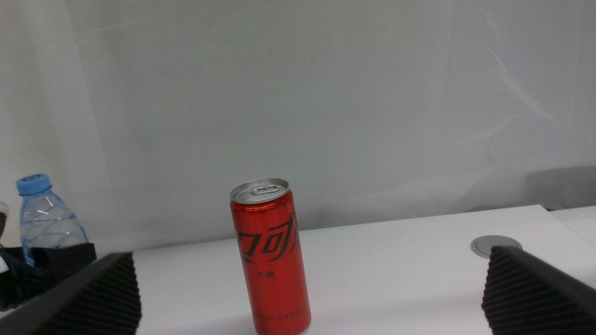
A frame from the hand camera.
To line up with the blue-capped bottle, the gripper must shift left.
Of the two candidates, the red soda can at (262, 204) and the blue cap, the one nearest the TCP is the red soda can.
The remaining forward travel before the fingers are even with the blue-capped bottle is 30.7cm.
